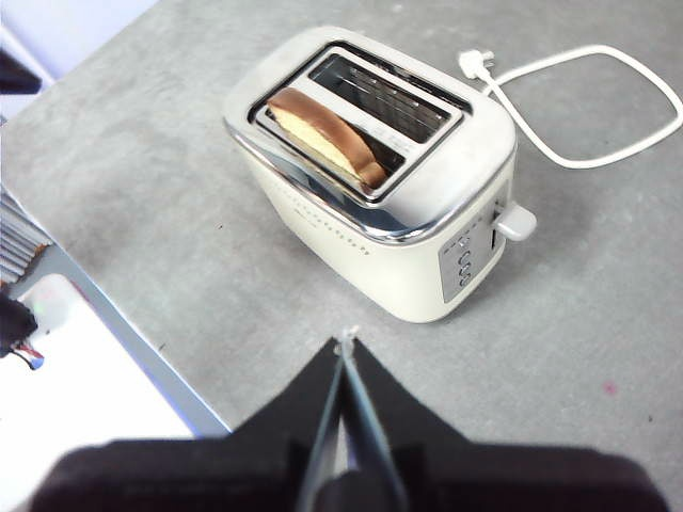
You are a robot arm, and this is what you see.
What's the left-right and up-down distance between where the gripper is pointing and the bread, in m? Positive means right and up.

[-0.035, 0.041]

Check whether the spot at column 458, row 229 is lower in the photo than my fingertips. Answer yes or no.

No

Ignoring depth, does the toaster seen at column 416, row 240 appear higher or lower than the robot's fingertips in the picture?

Higher

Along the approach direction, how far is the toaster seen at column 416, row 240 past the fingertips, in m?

0.203

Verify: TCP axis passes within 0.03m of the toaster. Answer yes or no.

No

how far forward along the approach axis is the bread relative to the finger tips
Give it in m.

0.244

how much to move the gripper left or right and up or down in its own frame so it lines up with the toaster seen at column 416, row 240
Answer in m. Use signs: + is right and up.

[0.048, -0.041]

